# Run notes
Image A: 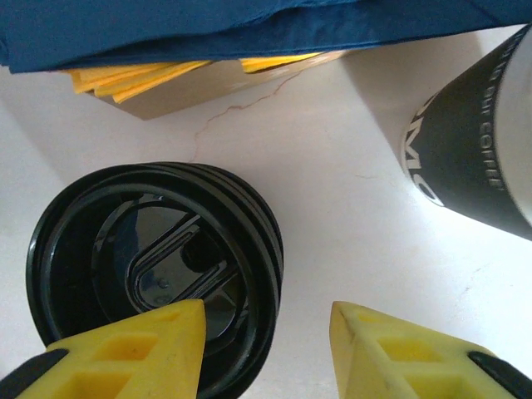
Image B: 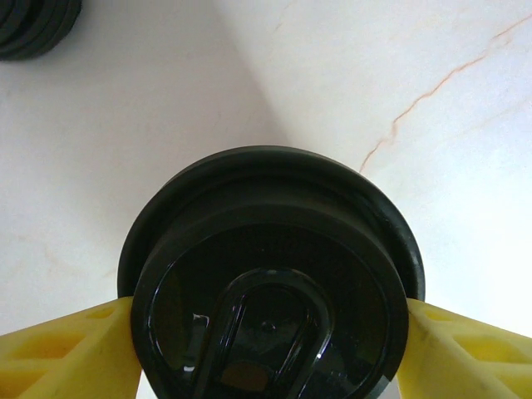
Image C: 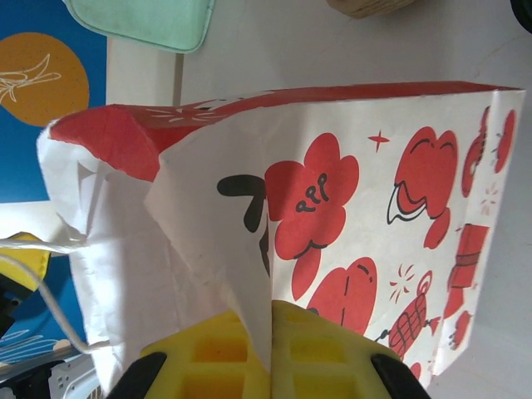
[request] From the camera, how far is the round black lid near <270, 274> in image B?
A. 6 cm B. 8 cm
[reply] B
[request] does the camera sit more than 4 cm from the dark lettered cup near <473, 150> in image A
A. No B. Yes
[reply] B
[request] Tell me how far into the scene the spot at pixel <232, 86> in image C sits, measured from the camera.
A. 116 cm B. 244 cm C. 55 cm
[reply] C
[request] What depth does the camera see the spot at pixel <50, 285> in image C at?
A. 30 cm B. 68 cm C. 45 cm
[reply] B
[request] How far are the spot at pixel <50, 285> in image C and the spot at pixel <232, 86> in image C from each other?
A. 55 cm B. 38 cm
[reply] A
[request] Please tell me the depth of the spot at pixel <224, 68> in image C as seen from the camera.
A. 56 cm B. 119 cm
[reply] A
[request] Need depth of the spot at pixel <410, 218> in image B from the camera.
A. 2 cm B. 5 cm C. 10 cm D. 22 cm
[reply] D
